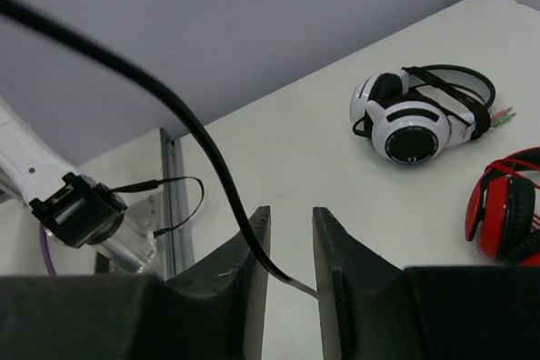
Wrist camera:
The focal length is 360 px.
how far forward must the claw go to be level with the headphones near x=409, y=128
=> 0.235 metres
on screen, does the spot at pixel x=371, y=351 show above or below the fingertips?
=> below
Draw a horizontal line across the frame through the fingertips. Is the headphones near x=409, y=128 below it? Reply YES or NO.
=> NO
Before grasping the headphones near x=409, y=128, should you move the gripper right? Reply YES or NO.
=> YES
